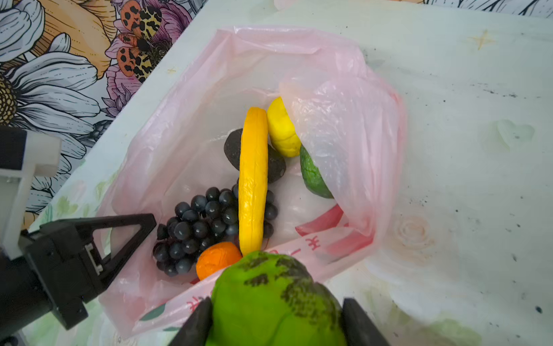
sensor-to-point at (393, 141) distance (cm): 18.7
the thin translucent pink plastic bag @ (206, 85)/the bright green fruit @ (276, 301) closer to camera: bright green fruit
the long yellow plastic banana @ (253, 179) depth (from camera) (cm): 24.1
